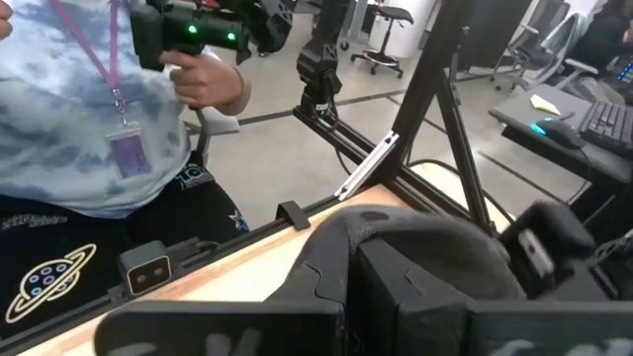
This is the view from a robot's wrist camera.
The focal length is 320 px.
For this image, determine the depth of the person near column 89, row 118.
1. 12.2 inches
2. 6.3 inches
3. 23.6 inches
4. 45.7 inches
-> 3. 23.6 inches
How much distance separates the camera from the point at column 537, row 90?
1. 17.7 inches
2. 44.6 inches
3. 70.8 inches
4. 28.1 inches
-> 2. 44.6 inches
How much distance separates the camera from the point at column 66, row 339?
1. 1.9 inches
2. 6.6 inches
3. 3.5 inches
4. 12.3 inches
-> 4. 12.3 inches
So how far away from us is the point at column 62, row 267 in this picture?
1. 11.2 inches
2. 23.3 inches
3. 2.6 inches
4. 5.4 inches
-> 2. 23.3 inches
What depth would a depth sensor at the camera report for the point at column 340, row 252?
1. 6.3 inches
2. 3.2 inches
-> 2. 3.2 inches
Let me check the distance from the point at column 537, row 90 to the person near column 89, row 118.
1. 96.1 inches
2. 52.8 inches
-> 2. 52.8 inches
